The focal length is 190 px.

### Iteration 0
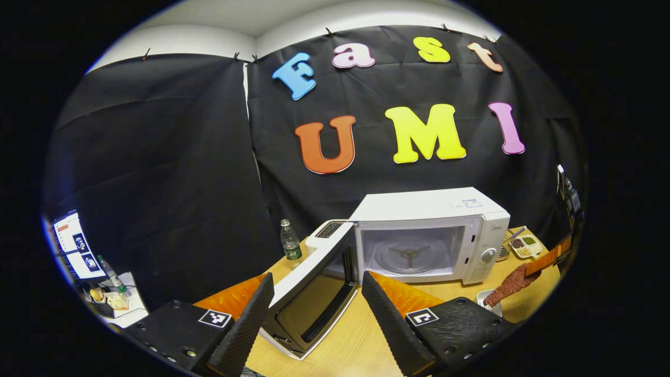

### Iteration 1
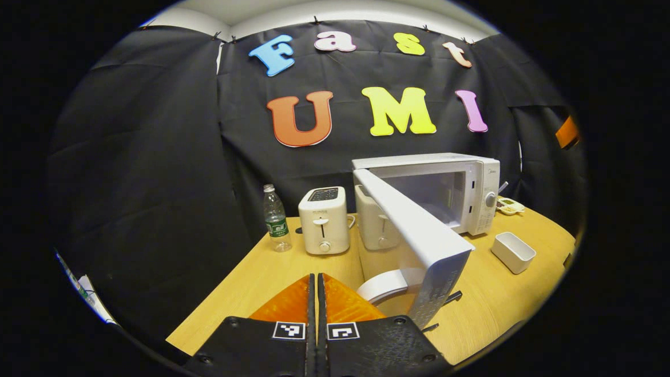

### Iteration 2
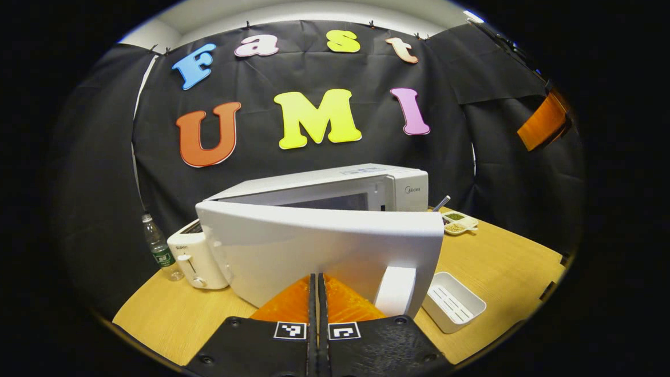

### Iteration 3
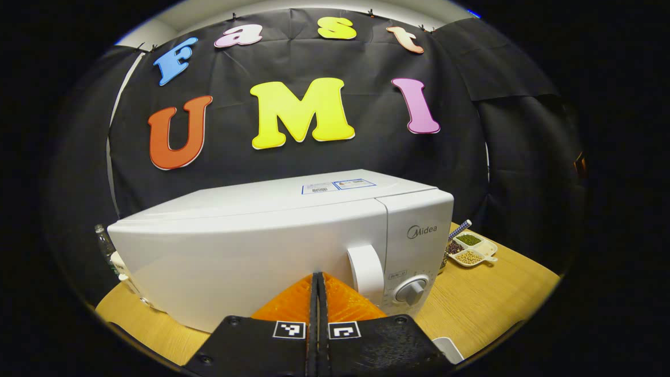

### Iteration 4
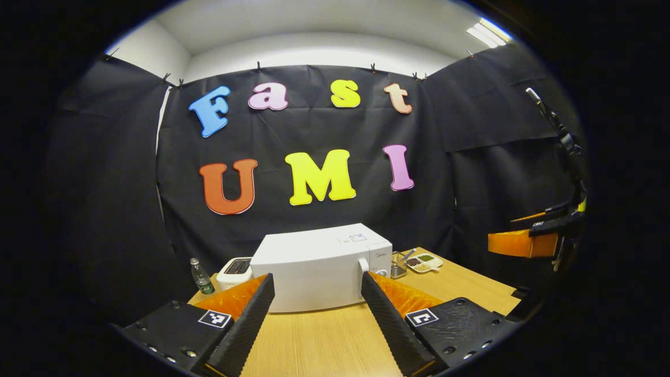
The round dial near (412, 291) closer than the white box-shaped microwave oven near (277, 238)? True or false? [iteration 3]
False
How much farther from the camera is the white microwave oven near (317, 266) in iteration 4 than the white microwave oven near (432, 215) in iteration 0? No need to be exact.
7 cm
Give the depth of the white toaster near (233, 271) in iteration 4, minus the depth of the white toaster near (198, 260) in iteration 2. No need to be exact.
20 cm
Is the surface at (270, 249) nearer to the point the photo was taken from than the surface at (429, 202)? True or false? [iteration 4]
True
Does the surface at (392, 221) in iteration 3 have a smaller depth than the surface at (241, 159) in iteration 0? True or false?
True
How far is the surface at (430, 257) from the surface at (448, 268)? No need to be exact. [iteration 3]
27 cm
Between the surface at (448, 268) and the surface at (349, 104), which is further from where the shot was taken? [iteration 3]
The surface at (349, 104)
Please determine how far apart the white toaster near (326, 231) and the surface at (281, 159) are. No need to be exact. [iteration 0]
52 cm
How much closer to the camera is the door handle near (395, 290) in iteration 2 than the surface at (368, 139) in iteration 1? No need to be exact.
72 cm
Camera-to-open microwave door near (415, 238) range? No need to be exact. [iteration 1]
11 cm
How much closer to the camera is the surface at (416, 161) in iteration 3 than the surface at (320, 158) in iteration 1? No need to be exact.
16 cm
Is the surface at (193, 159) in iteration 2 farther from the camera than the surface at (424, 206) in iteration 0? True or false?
True
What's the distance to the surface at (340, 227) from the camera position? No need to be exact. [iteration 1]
45 cm
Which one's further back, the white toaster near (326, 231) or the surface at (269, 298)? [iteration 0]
The white toaster near (326, 231)
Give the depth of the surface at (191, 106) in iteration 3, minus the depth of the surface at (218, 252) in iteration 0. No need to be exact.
-29 cm
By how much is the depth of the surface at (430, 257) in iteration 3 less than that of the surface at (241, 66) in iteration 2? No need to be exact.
44 cm
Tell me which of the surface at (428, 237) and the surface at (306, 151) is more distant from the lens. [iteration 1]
The surface at (306, 151)
